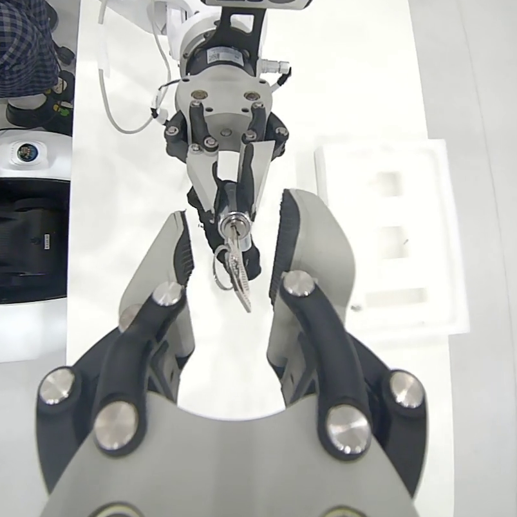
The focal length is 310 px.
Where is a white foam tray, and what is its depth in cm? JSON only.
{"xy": [389, 195], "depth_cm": 47.7}
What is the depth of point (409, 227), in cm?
47.0
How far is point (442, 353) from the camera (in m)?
0.481
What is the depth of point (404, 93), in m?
0.530
